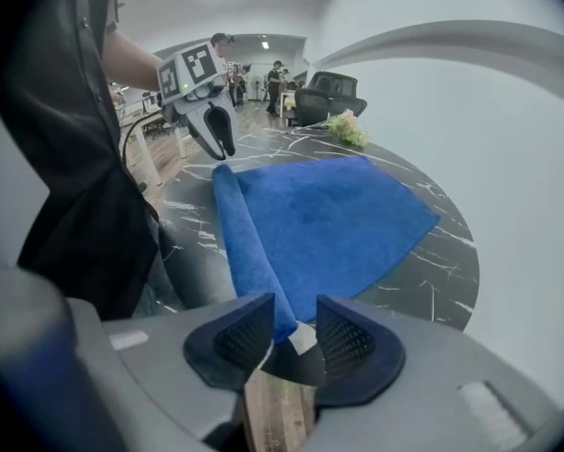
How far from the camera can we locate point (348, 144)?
0.489 metres

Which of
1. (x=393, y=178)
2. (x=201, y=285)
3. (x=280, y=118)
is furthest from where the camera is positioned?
(x=280, y=118)

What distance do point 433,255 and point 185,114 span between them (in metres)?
0.477

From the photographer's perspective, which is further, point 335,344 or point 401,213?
point 401,213

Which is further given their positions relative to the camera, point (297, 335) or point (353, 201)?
point (353, 201)

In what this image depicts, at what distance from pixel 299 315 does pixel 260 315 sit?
7.1cm

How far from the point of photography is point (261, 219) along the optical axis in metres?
0.227

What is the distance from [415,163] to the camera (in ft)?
2.206

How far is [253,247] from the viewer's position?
0.572ft

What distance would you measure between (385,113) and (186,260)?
58.58 inches

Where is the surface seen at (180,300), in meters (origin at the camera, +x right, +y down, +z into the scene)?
(-0.117, 0.084, 0.148)

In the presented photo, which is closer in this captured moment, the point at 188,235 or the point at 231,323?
the point at 231,323

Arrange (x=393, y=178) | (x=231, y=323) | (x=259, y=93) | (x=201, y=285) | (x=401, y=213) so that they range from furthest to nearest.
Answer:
(x=259, y=93)
(x=393, y=178)
(x=401, y=213)
(x=201, y=285)
(x=231, y=323)

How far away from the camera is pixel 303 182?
295 mm

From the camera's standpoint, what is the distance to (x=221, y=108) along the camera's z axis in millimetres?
226

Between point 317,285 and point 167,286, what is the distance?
0.181m

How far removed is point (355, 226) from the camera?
22.2 centimetres

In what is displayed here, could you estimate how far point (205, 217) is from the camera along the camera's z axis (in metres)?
0.230

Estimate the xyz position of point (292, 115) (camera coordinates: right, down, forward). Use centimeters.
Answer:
(8.8, -108.2, 127.2)

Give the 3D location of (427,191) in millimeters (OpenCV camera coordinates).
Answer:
(427, -100, 320)

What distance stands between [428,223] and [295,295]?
31.2cm

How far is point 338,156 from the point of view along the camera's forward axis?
40.2 centimetres

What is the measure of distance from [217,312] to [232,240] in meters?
0.117
